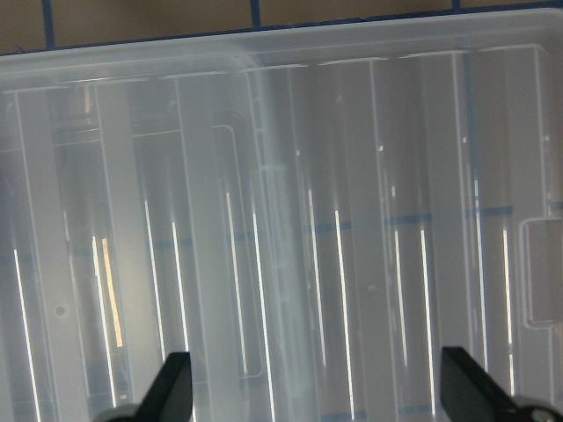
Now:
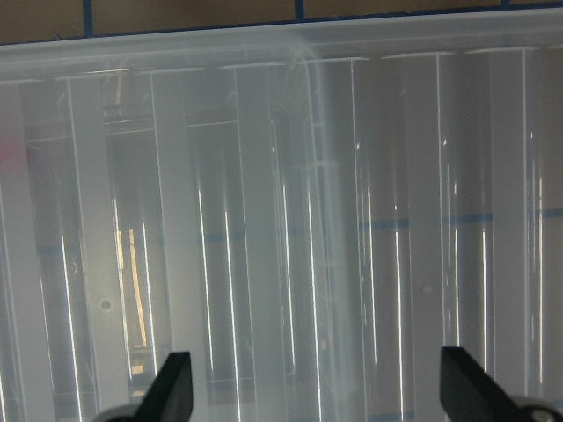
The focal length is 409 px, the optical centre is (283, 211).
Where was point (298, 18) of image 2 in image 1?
[255, 26]
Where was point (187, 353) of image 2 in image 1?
on the gripper
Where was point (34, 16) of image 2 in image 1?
out of view
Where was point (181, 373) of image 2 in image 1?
on the gripper
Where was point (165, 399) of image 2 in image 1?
on the gripper
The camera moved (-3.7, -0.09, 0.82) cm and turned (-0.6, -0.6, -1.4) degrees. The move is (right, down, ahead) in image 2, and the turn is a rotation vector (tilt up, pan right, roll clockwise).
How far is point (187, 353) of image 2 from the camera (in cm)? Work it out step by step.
Same point in image 1: it moves with the camera, so can't triangulate
Depth by eye ≈ 14.4 cm
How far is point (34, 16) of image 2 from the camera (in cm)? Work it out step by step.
Same point in image 1: out of view, so can't triangulate
Depth by eye ≈ 46.4 cm
